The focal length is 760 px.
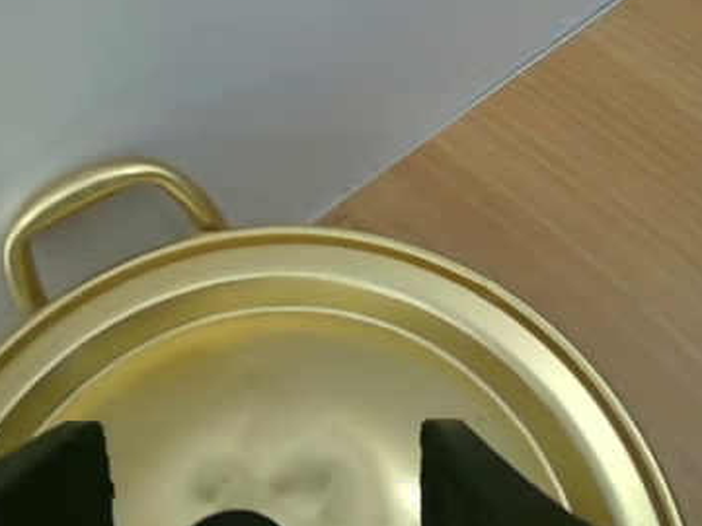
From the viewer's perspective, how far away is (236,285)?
18.3 cm

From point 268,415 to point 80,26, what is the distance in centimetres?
9.4

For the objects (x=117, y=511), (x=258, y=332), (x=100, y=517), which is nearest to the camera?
(x=100, y=517)

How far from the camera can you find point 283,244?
0.186 meters

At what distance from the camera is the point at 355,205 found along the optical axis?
0.282 metres

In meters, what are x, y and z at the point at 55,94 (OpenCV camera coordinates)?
(-0.065, -0.037, 0.166)

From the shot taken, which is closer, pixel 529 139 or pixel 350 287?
pixel 350 287

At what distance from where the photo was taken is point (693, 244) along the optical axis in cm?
26.4

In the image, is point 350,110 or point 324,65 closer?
point 324,65

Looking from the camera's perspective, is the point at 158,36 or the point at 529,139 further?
the point at 529,139

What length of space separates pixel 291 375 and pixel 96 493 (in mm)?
67

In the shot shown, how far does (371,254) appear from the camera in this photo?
0.183 m

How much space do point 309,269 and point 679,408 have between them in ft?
0.436

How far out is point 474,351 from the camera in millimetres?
175

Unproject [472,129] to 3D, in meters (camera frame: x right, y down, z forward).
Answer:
(0.047, -0.052, 0.295)

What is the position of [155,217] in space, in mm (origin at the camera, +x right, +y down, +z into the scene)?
(-51, -12, 199)

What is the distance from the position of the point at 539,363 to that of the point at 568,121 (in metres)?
0.151

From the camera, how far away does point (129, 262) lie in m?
0.187

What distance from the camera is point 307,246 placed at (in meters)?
0.185

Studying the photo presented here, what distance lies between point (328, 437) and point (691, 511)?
0.405ft

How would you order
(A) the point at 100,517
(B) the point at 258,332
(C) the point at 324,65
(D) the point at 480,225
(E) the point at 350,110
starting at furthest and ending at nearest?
(D) the point at 480,225
(E) the point at 350,110
(C) the point at 324,65
(B) the point at 258,332
(A) the point at 100,517

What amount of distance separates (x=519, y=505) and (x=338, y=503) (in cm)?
7.9

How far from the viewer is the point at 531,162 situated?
0.285 m
